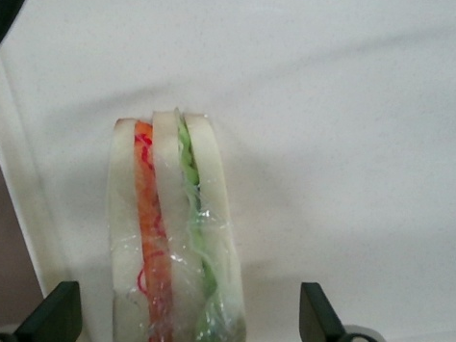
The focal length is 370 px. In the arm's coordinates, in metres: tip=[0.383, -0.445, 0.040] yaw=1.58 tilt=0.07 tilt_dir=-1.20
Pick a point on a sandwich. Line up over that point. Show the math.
Sandwich: at (175, 259)
Where the gripper would land: (193, 287)
Gap right in the picture ≈ -0.004 m
Gap up in the picture ≈ 0.024 m
Picture right, in the arm's axes = (cos(yaw), sin(yaw)) = (cos(1.58), sin(1.58)) = (-0.009, 1.000)
Picture up, in the arm's axes = (-sin(yaw), cos(yaw)) = (-1.000, -0.009)
Move = gap right × picture right + gap up × picture up = -0.004 × (-0.009, 1.000) + 0.024 × (-1.000, -0.009) = (-0.024, -0.004) m
New position = tip + move = (0.383, -0.445) + (-0.024, -0.004) = (0.359, -0.449) m
Distance to move = √((-0.024)² + (-0.004)²) = 0.024 m
Lined up to begin with (within 0.02 m)? 0.024 ≥ 0.02, so no
